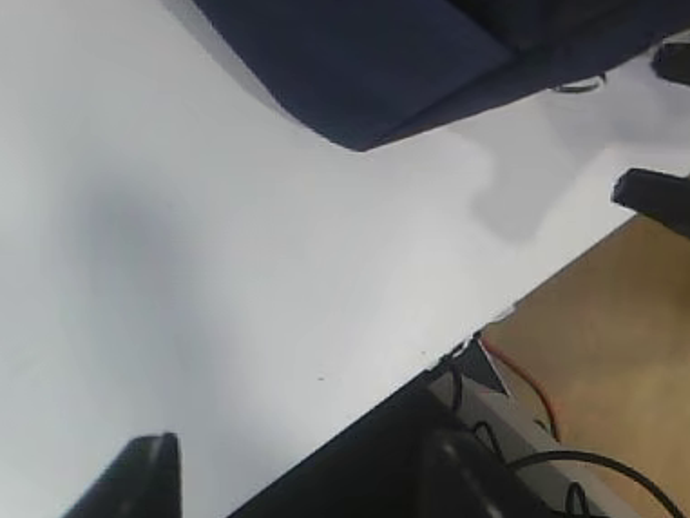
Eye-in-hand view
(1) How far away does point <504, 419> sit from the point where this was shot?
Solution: Approximately 91.4 centimetres.
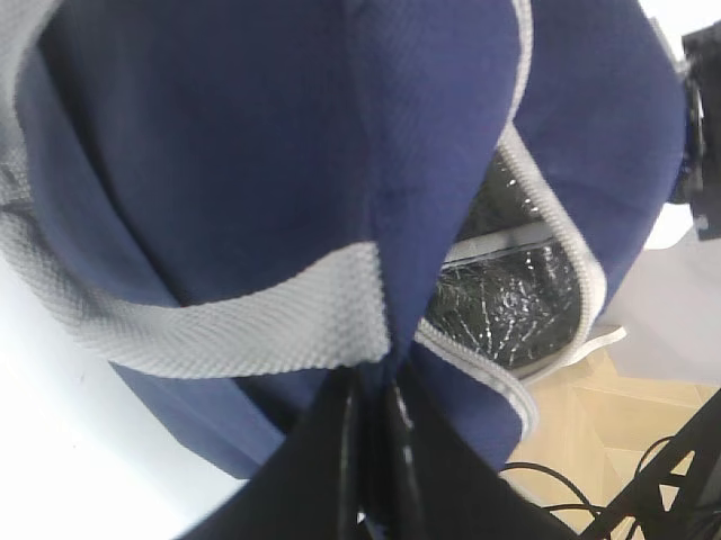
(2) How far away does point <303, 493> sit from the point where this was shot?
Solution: Approximately 7.0 centimetres.
